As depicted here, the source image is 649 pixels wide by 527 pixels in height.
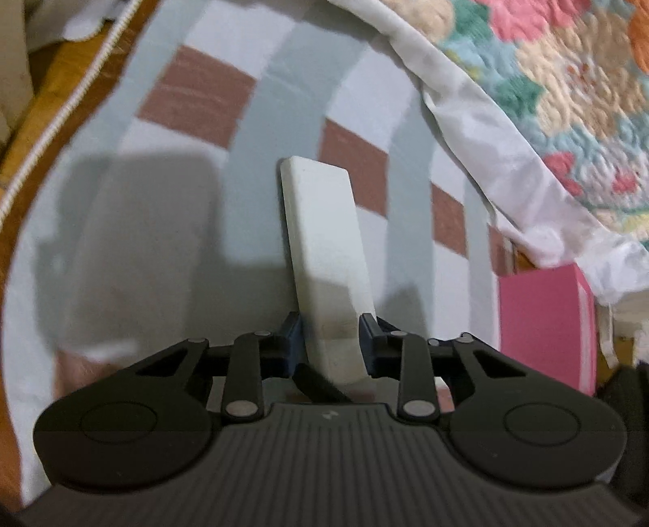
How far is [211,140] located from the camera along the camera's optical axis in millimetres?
170

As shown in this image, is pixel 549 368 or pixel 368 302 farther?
pixel 549 368

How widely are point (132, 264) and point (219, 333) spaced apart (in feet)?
0.191

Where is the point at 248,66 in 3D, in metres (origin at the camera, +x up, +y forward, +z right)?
(0.138, 0.191, -0.059)

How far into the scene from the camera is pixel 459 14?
6.98 inches

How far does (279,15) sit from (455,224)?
271 mm

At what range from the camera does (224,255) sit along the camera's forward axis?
0.161 meters

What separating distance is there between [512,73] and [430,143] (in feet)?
0.409

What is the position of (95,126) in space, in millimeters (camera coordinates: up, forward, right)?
(72, 127, -134)

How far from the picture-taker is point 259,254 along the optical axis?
0.173 m

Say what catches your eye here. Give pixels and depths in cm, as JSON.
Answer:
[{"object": "pink box", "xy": [547, 324], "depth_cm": 27.9}, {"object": "flowered quilt", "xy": [568, 101], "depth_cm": 22.5}, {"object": "checked bed sheet", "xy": [194, 93], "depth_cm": 16.8}]

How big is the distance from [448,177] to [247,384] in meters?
0.324

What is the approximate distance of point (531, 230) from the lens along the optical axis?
40.8cm

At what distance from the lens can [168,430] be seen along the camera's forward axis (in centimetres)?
5.0

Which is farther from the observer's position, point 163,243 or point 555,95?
point 555,95

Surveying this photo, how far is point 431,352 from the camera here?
91 millimetres

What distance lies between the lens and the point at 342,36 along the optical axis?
0.676ft
